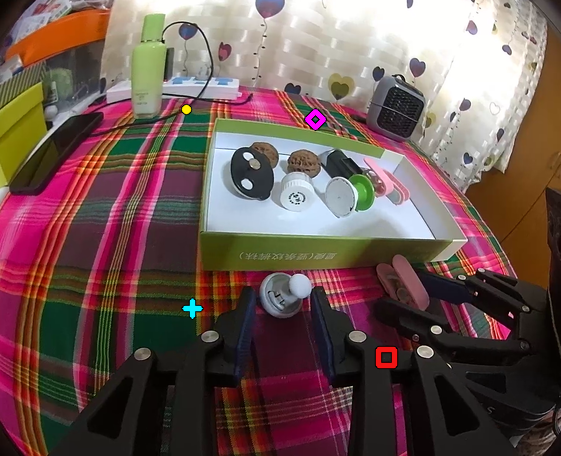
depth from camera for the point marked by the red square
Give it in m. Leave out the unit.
0.065
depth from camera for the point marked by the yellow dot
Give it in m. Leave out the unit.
0.284
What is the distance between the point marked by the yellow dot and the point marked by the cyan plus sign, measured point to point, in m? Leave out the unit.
0.294
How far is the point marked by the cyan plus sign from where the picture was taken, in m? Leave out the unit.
0.114
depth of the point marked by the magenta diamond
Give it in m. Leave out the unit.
0.365
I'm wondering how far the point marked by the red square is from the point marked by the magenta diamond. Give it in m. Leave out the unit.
0.383
